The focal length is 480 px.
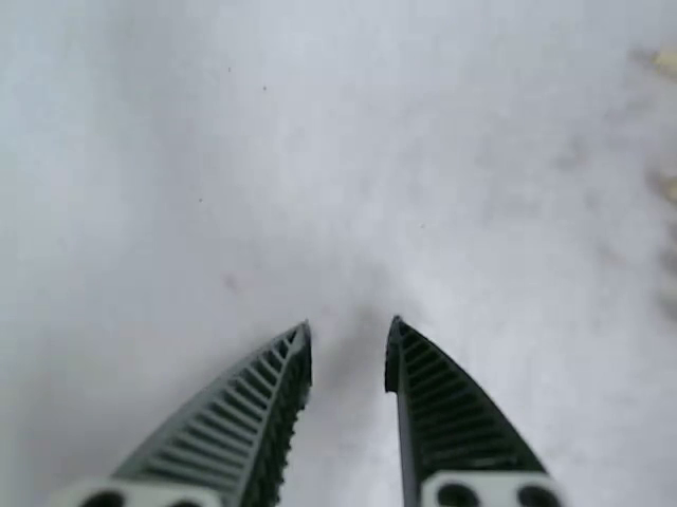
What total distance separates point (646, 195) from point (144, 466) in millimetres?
136

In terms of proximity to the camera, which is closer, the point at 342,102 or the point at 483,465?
the point at 483,465

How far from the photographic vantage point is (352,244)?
14.6cm

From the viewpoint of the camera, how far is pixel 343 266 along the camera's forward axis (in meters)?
0.147

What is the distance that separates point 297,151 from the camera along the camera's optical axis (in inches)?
5.95

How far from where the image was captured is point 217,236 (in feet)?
0.514

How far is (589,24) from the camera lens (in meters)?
0.133

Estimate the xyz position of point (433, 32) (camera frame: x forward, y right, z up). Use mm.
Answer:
(143, 28, 66)

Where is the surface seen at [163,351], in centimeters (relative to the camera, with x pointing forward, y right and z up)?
(16.0, -5.8, -3.2)

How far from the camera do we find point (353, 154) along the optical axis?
14.7 cm

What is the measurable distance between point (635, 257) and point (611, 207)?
15 millimetres

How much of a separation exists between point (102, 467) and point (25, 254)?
0.263 ft

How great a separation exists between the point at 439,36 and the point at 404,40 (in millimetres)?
10

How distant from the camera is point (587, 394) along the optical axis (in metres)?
0.131

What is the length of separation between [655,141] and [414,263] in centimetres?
7.2

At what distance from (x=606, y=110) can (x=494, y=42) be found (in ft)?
0.120

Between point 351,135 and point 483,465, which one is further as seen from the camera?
point 351,135

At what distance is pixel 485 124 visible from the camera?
0.138 metres

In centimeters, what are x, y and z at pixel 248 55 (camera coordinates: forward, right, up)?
(15.6, -2.9, 6.5)

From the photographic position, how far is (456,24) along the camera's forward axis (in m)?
0.141

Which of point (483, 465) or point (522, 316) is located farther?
point (522, 316)
